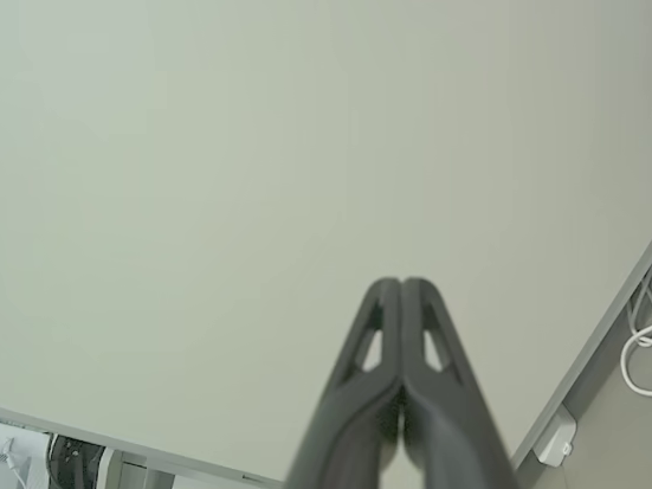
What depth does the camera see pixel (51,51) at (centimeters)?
about 73.1 centimeters
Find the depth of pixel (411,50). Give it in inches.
about 26.8 inches
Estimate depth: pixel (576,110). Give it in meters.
about 0.691 meters
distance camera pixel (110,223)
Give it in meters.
about 0.833 meters
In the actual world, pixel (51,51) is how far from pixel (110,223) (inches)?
about 8.9 inches
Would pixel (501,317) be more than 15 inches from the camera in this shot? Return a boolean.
true
